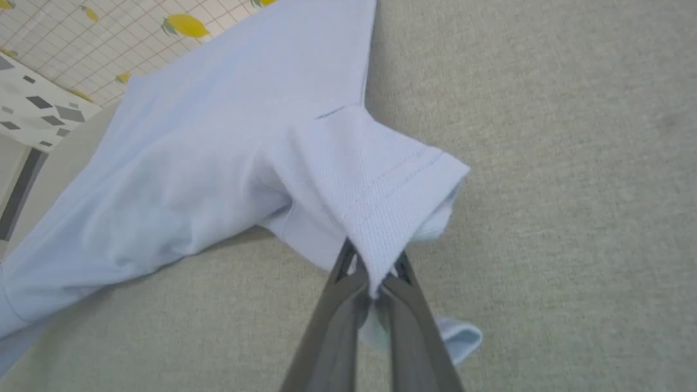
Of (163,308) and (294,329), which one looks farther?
(163,308)

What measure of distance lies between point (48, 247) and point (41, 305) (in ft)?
0.164

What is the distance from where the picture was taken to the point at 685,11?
0.500 ft

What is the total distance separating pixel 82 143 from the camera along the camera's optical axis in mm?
482

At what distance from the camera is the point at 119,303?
0.273m

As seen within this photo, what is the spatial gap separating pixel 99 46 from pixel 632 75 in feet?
4.171

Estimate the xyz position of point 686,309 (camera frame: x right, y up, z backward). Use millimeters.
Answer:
(127, -42, -109)

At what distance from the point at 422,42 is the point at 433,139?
0.086m

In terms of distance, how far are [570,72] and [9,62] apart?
1.508 metres

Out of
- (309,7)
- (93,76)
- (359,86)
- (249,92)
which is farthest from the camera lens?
(93,76)

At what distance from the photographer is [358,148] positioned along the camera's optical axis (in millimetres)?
127

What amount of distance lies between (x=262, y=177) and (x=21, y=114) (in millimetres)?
1653

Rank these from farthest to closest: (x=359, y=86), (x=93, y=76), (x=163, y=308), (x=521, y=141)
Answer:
(x=93, y=76)
(x=163, y=308)
(x=359, y=86)
(x=521, y=141)

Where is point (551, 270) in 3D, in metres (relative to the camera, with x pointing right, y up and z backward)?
(0.090, -0.033, -0.135)

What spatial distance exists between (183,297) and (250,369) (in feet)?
0.277

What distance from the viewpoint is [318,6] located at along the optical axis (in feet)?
0.978

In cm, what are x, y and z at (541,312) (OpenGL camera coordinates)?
(8.3, -5.0, -13.1)

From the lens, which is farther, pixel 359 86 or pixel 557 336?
pixel 359 86

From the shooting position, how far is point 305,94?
0.236 m

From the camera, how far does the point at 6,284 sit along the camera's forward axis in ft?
0.864

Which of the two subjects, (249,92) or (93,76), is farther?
(93,76)

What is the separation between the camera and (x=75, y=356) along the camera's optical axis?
11.04 inches

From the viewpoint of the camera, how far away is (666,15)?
0.156 meters
